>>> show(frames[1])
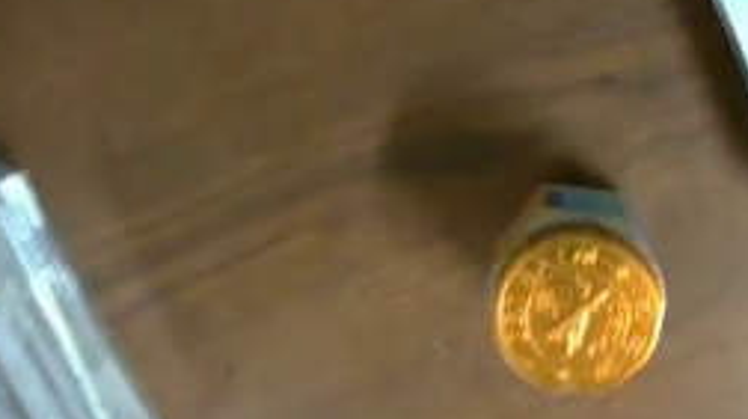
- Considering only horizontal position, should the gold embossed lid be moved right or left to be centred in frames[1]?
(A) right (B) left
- B
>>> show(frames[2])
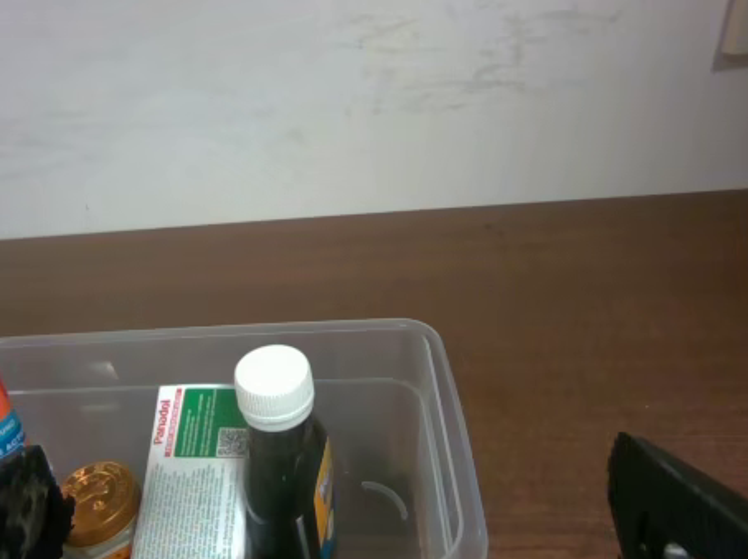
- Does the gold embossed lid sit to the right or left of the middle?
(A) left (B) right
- A
